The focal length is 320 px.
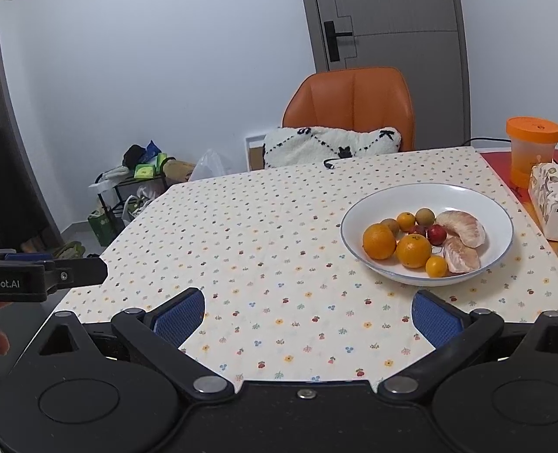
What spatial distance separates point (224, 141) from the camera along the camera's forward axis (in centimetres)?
197.0

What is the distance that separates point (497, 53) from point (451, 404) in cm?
161.8

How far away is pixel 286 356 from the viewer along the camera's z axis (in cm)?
28.3

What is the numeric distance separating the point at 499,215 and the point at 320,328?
251 mm

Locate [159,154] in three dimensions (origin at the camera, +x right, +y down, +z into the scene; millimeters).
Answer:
(-789, -457, 1990)

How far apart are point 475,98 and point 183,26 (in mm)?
1751

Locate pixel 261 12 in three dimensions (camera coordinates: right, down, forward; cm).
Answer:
(-12.0, -118.8, 153.3)

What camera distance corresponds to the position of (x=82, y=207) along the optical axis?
8.020ft

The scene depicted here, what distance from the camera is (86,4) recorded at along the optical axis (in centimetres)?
156.0

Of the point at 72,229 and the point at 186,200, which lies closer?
the point at 186,200

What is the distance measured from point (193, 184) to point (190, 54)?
54.01 inches

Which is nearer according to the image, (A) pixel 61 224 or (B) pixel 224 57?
(B) pixel 224 57

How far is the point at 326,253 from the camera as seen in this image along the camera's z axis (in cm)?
40.8

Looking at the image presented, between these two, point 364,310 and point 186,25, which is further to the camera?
point 186,25

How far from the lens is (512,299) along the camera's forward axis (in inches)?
10.19

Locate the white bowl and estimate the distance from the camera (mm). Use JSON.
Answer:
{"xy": [502, 213], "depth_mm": 322}

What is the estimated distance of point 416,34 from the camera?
1445mm

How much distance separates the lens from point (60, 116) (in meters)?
2.032
